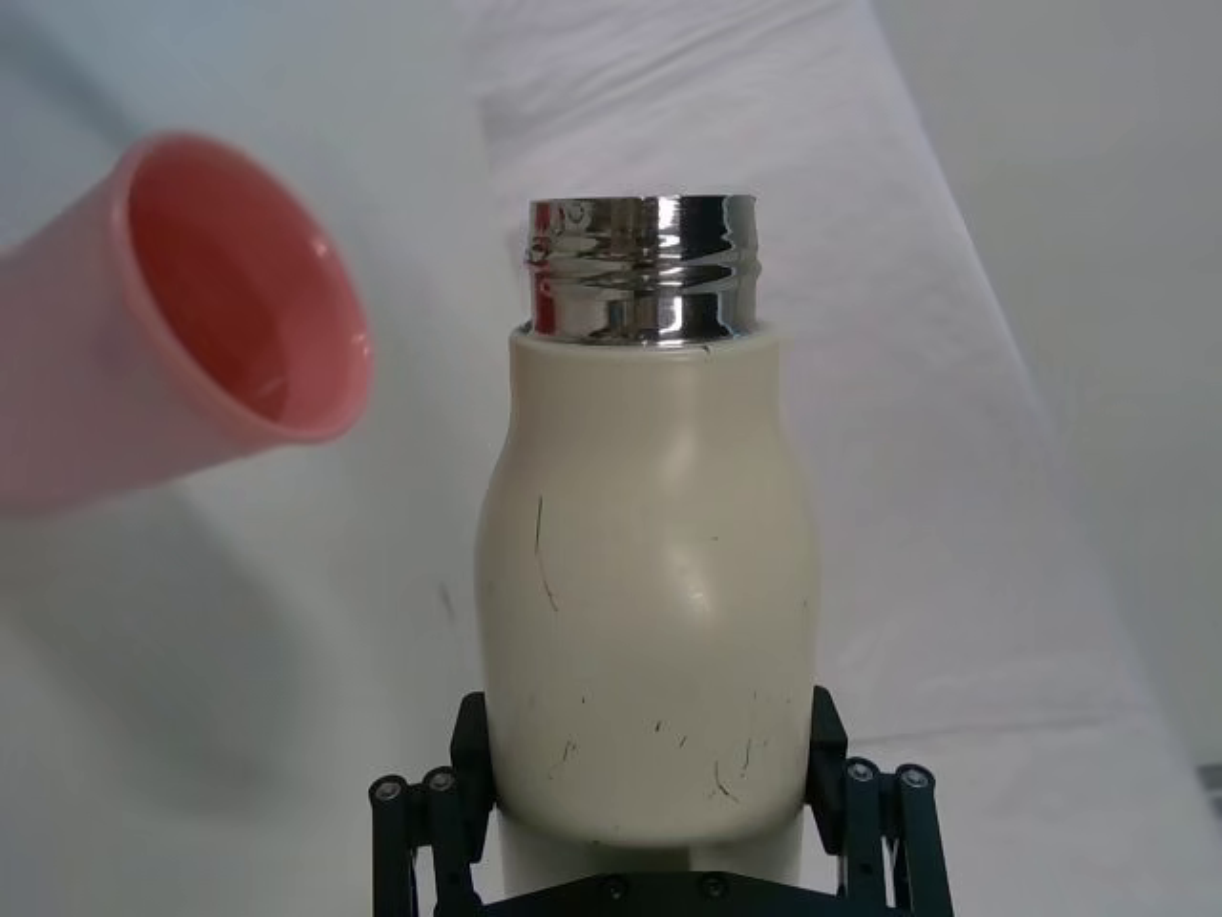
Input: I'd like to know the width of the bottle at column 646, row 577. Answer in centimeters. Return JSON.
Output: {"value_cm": 6.0}
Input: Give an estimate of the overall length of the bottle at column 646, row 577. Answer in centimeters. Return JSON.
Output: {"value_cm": 11.2}
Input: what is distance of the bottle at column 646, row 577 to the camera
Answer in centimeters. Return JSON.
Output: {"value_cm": 12.0}
